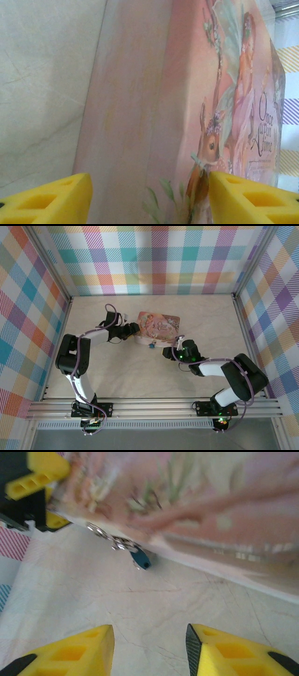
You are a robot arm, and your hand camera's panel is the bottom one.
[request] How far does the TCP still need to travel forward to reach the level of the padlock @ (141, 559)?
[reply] around 3.5 in
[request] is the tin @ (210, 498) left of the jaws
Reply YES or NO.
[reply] NO
